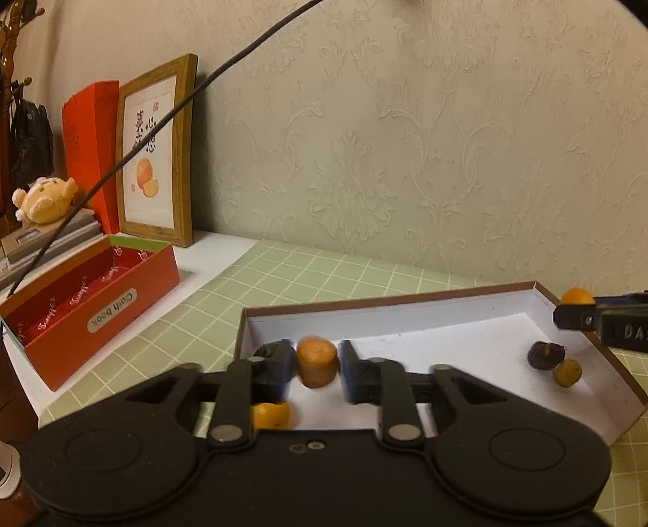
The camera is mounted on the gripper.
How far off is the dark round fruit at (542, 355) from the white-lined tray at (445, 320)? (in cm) Around 11.2 cm
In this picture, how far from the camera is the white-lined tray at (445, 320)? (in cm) Around 29.7 cm
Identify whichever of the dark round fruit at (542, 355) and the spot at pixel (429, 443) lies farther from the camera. The dark round fruit at (542, 355)
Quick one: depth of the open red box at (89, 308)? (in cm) Around 24.9 cm
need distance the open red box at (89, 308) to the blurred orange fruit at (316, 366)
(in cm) Around 26.6 cm
